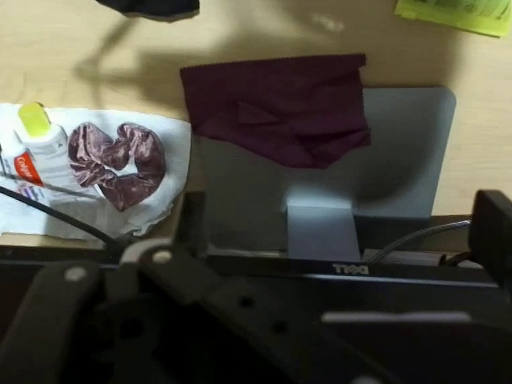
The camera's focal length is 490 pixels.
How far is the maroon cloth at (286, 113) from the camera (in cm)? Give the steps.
True span ≈ 16.5 cm
Opposite edges: (190, 120), (362, 109)
Apparent span = sqrt((362 - 190)^2 + (120 - 109)^2) = 172 px
Depth = focal length * true span / apparent span = 490 * 16.5 / 172 = 47.0 cm
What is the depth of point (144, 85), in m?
0.467
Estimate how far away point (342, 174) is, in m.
0.503
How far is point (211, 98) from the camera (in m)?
0.466
